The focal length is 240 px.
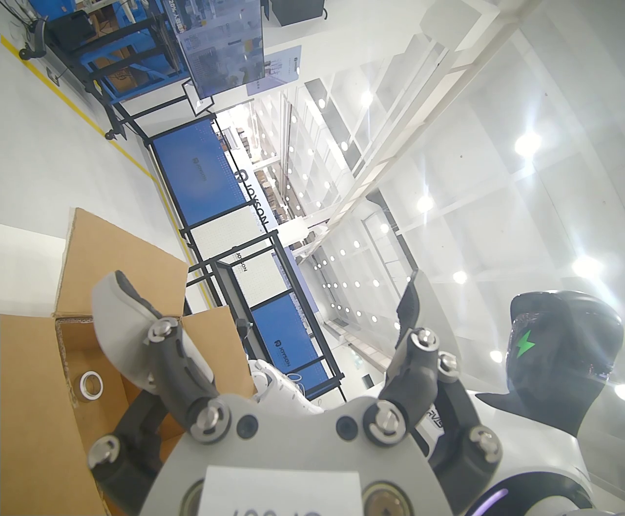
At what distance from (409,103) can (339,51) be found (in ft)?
5.385

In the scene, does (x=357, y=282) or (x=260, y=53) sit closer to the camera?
(x=260, y=53)

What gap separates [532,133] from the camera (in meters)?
3.342

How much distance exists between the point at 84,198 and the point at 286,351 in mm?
2647

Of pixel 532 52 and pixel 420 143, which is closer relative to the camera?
pixel 532 52

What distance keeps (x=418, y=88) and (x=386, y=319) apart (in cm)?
507.8

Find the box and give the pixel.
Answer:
(124, 273)

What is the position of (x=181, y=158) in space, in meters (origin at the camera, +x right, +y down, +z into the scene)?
(-1.684, -1.502, 3.304)

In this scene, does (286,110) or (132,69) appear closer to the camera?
(132,69)

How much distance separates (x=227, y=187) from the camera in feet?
11.025

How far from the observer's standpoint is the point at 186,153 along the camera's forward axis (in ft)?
10.871

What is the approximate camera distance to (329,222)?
6.069m

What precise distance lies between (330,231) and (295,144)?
2401 mm

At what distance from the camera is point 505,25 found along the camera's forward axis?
310.1 cm

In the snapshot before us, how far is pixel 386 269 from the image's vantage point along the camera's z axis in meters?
5.732

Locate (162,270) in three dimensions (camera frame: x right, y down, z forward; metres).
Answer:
(-0.245, 0.015, 0.417)

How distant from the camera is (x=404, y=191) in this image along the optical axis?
508.4 cm

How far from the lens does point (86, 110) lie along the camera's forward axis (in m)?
1.948
